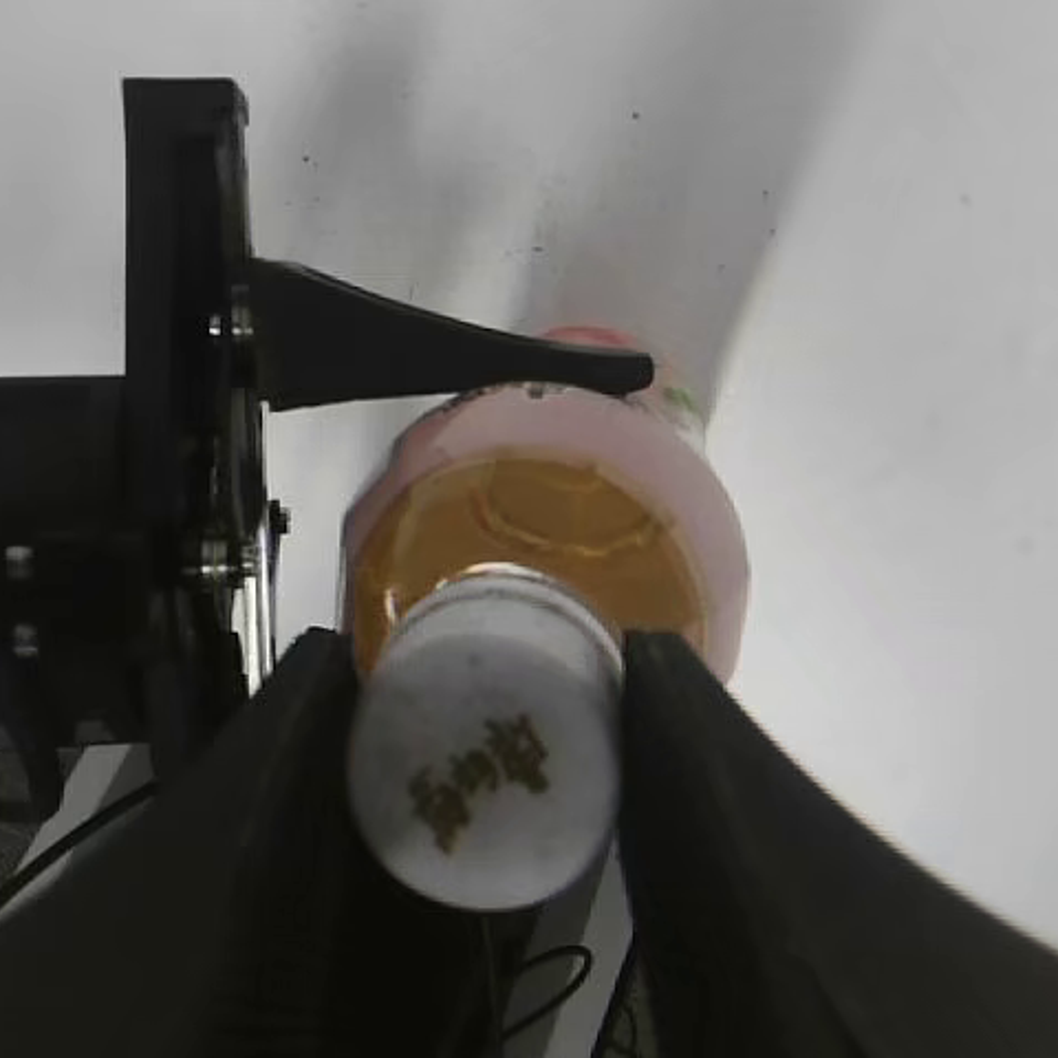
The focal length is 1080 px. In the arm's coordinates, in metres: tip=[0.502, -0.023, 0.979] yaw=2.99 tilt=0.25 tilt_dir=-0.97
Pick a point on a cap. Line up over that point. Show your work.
Cap: pixel (486, 772)
Going straight down, the gripper lands at: (491, 716)
Gap right in the picture ≈ 0.002 m
Gap up in the picture ≈ -0.001 m
Picture right, in the arm's axes = (cos(yaw), sin(yaw)) = (cos(2.99), sin(2.99)) = (-0.989, 0.151)
Picture up, in the arm's axes = (-sin(yaw), cos(yaw)) = (-0.151, -0.989)
Move = gap right · picture right + gap up · picture up = 0.002 · (-0.989, 0.151) + (-0.001) · (-0.151, -0.989) = (-0.002, 0.001) m
Goal = tip + move = (0.502, -0.023) + (-0.002, 0.001) = (0.500, -0.022) m
Length of the move = √((-0.002)² + 0.001²) = 0.002 m
Lined up before the move (within 0.02 m)? 0.002 < 0.02, so yes
